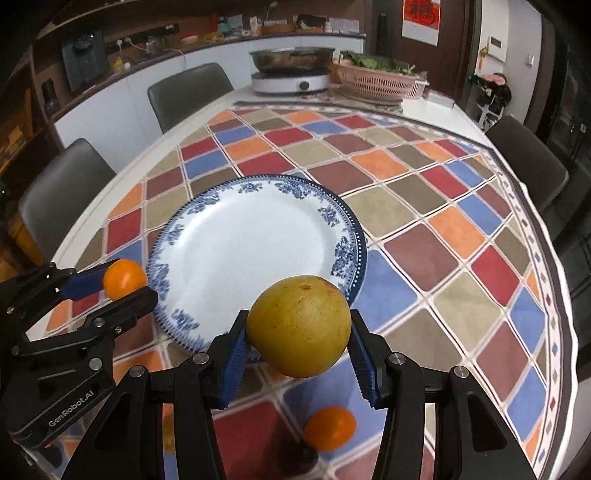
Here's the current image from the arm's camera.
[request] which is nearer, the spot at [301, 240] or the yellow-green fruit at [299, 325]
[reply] the yellow-green fruit at [299, 325]
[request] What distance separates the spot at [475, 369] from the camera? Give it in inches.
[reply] 5.5 inches
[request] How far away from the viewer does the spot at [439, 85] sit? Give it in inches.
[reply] 53.3 inches
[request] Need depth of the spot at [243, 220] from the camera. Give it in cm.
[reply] 24.1 centimeters
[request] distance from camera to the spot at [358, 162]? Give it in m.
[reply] 0.311 meters
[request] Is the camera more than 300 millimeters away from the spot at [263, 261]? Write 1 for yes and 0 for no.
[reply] 0
